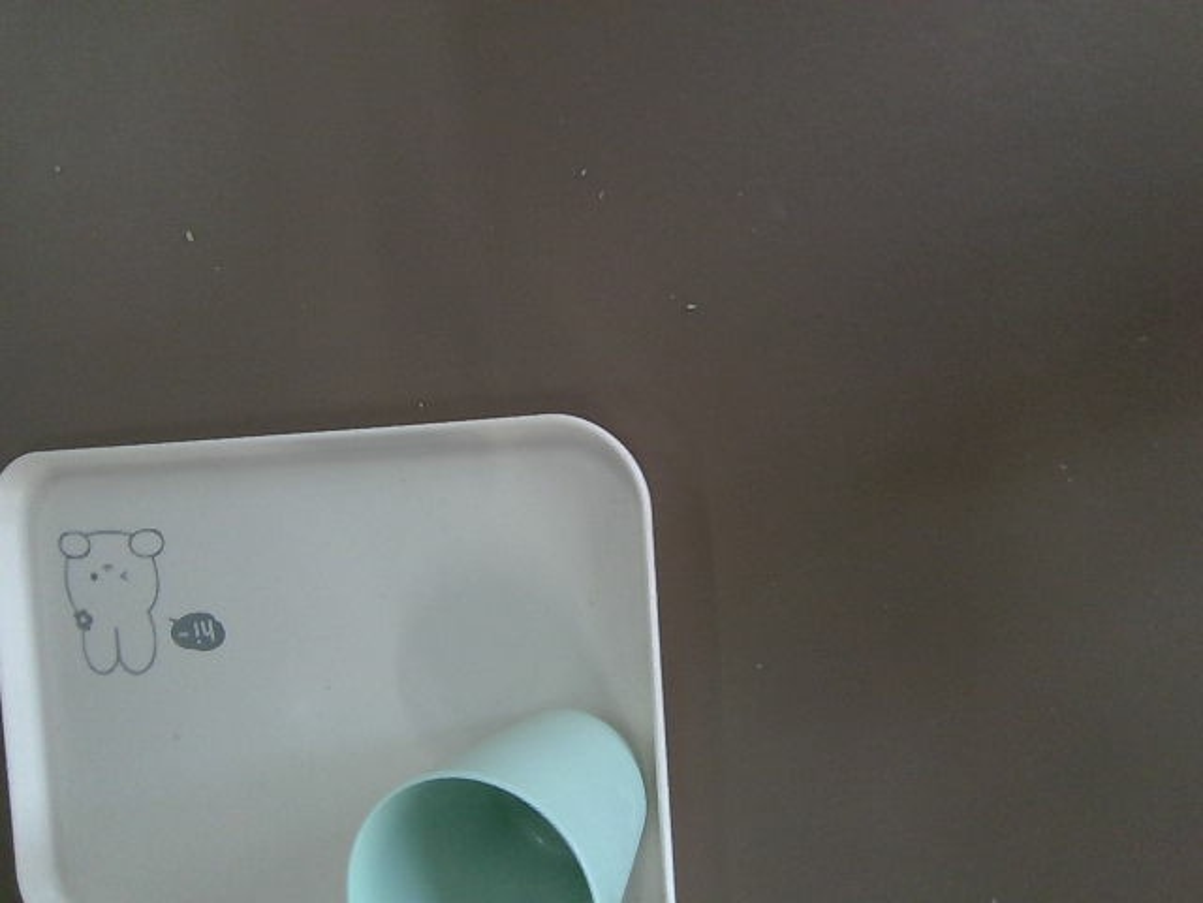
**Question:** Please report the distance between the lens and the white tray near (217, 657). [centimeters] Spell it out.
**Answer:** Thirty-six centimetres

